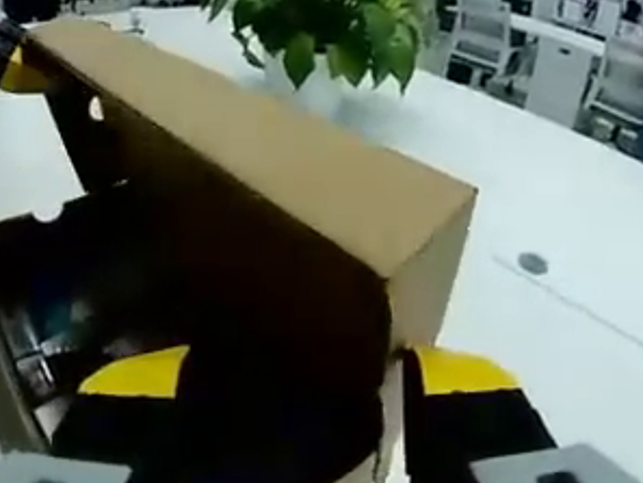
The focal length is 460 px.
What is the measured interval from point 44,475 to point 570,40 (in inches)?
129.90

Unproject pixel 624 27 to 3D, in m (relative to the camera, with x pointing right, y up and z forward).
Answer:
(3.465, 2.177, 3.866)

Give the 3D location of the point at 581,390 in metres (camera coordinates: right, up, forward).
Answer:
(0.231, -0.145, 0.350)

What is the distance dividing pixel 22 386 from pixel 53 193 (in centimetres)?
31.8

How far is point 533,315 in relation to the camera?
0.430 meters

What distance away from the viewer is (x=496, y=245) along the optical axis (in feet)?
1.718

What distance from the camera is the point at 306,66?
588 millimetres

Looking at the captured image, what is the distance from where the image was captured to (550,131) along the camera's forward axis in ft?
2.938

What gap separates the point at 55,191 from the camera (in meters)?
0.493

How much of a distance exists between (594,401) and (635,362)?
84mm

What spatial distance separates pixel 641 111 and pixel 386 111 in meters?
2.608

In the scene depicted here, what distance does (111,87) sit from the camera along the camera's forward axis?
17.5 cm

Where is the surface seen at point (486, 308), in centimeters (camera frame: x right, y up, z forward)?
(16.3, -7.2, 43.4)

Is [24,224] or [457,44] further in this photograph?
[457,44]

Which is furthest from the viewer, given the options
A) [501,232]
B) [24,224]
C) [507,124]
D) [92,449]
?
[507,124]

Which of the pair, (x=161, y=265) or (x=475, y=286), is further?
(x=475, y=286)

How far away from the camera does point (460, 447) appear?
7.7 cm

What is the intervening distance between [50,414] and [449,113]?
870 mm

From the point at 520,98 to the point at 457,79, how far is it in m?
0.602

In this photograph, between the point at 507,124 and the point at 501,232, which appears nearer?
the point at 501,232

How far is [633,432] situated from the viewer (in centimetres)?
30.8

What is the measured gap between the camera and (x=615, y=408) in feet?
1.087

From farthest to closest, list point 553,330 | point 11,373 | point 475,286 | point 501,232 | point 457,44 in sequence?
point 457,44, point 501,232, point 475,286, point 553,330, point 11,373
